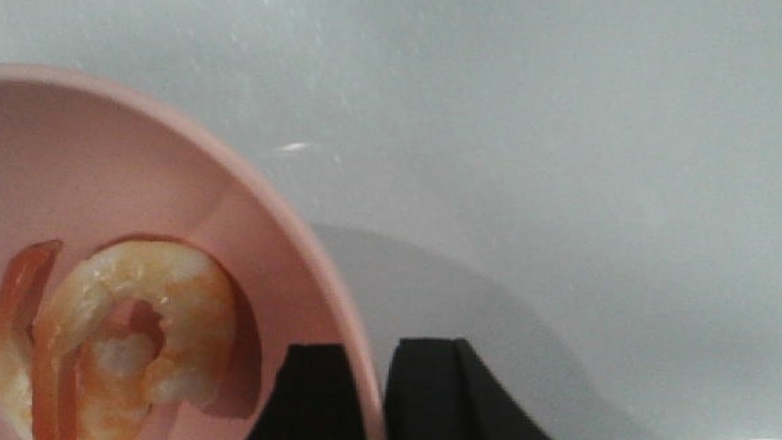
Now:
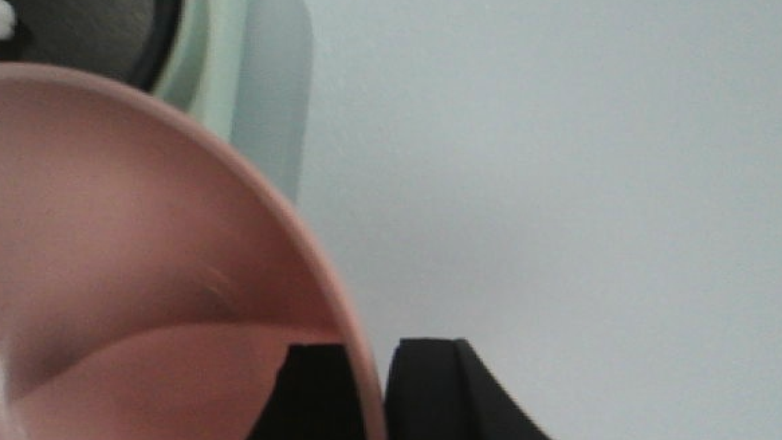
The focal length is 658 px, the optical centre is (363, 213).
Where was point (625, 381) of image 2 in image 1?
[450, 244]
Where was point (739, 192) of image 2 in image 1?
out of view
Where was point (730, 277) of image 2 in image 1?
[568, 26]
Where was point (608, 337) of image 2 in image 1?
[410, 187]
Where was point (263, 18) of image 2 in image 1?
out of view
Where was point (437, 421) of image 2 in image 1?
on the gripper
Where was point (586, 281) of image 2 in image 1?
[361, 116]
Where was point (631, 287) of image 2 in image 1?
[425, 102]
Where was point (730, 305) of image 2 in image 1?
[578, 71]
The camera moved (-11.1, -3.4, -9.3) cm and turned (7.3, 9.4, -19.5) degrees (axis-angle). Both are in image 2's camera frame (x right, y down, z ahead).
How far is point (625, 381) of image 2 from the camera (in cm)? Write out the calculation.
Same point in image 1: (450, 244)
Lens distortion: small
Corrected for the turn = (450, 244) rotated by (-7.3, -9.4, 19.5) degrees = (314, 336)
Shift in x = 314 - 625 = -311 px
Pixels from centre = 314 - 363 = -49 px
Depth = (focal length · move right - pixels from centre · move ahead) / shift = (658 · (-11.1) - (-49) · (-9.3)) / (-311) = (-7303.8 - 455.7) / (-311) = -7759.5 / (-311) = 25.0 cm
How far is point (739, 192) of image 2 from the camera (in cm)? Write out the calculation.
Same point in image 1: out of view, so can't triangulate
Depth by eye ≈ 26.3 cm
